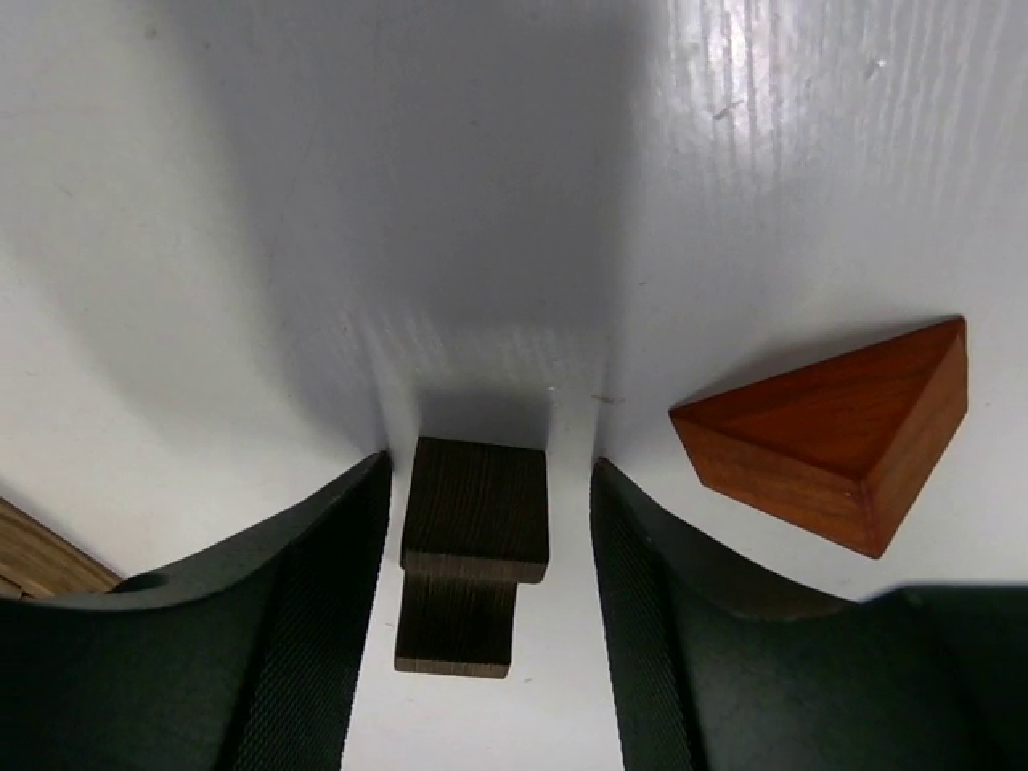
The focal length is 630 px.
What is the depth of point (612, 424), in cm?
14.0
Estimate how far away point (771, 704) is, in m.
0.047
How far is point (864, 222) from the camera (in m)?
0.105
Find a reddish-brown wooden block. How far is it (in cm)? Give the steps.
Location: (829, 445)
Edges: (816, 364), (877, 556)
Size in the image = sqrt((877 - 816)**2 + (556 - 364)**2) = 201 px
Actual size ~ 3.9 cm
Distance = focal length * actual size / size in the image = 630 * 3.9 / 201 = 12.2 cm
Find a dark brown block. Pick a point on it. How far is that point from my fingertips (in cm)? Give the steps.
Where the fingertips would meet: pixel (486, 464), depth ~ 14.9 cm
Dark brown block: pixel (476, 526), depth ~ 12.9 cm
Forward = object depth - fingertip depth = 12.9 - 14.9 = -2.0 cm
Right of the fingertips ~ -0.1 cm
Down from the fingertips ~ 1.0 cm
Total distance = sqrt(forward**2 + right**2 + down**2) = sqrt((-2.0)**2 + (-0.1)**2 + 1.0**2) = 2.2 cm
